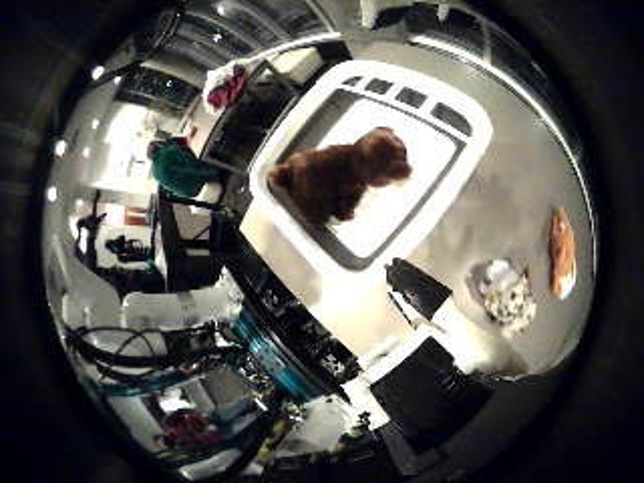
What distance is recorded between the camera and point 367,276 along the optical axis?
18.6cm

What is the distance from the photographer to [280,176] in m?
0.180

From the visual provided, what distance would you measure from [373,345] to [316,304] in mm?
163

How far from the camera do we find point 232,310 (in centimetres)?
39.7

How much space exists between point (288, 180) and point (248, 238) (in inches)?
14.11

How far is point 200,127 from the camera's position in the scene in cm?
104.0

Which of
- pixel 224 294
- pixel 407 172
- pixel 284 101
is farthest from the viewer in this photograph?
pixel 284 101

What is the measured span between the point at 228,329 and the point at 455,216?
0.716m

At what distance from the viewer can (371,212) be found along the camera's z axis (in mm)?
282

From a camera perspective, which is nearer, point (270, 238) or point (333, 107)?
point (333, 107)

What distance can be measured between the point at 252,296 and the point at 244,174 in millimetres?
1255

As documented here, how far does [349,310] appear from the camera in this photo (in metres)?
0.317

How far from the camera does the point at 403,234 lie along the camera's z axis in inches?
6.56

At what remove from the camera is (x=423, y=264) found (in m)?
0.254

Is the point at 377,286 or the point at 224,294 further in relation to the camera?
the point at 224,294

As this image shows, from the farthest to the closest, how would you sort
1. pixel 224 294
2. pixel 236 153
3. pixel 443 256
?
1. pixel 236 153
2. pixel 224 294
3. pixel 443 256

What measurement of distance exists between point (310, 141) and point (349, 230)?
0.225 m

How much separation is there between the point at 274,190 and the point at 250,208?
0.197 m

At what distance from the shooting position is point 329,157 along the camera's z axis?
0.186m

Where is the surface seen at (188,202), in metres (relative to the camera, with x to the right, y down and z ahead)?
(-1.043, -0.285, 0.949)

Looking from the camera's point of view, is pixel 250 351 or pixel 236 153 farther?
pixel 236 153

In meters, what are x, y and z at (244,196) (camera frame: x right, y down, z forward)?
(-0.823, -0.460, 1.534)

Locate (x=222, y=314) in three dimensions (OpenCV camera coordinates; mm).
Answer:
(-293, 233, 379)
